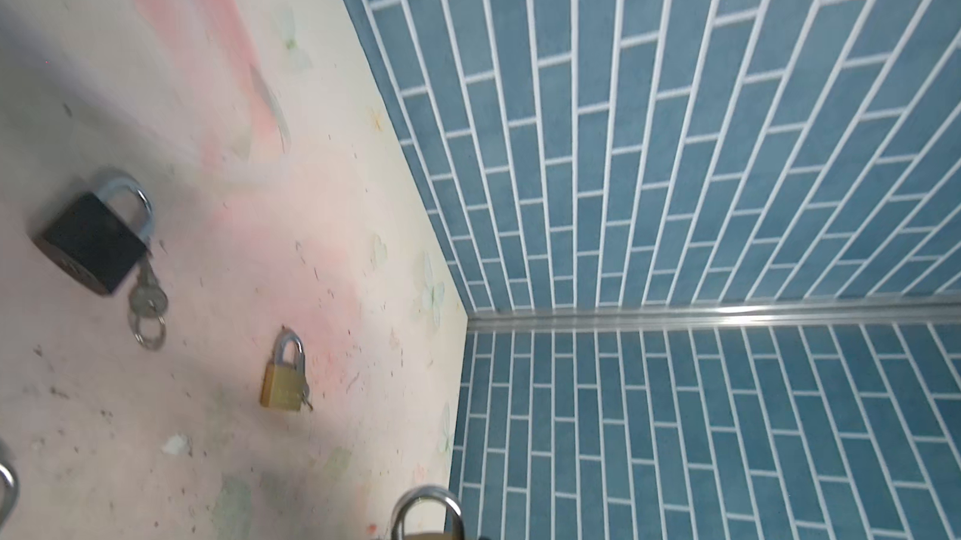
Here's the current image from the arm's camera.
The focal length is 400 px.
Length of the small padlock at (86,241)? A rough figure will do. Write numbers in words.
two inches

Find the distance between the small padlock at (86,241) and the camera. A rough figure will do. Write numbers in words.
seven inches

